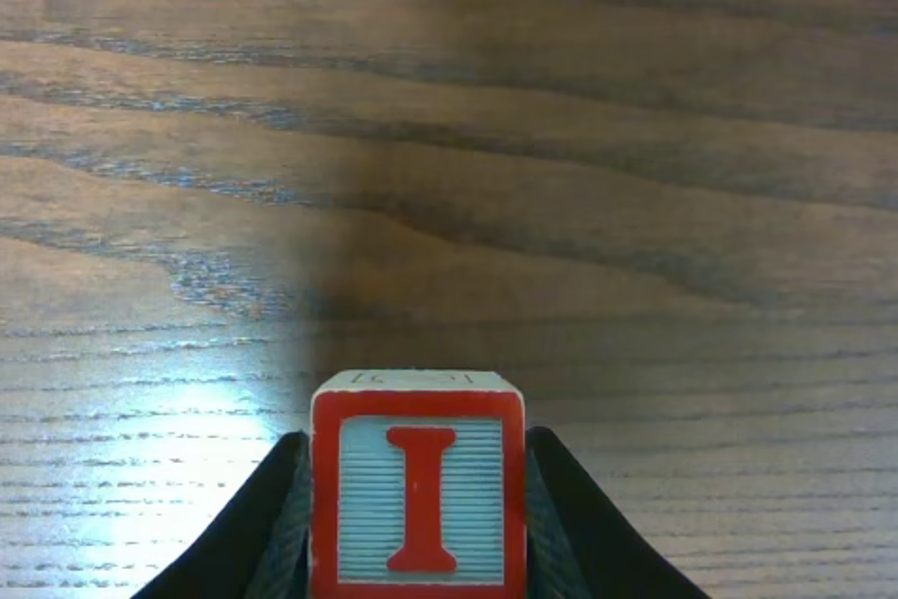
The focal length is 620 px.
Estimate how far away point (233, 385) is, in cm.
11.5
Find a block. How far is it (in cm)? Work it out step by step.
Position in the image: (419, 459)
Edge pixels: (313, 484), (521, 484)
Apparent size = 521 − 313 = 208 px
Actual size ≈ 2.7 cm
Depth = focal length × actual size ÷ apparent size = 620 × 2.7 ÷ 208 = 8.0 cm
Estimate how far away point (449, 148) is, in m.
0.11
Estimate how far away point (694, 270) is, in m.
0.12
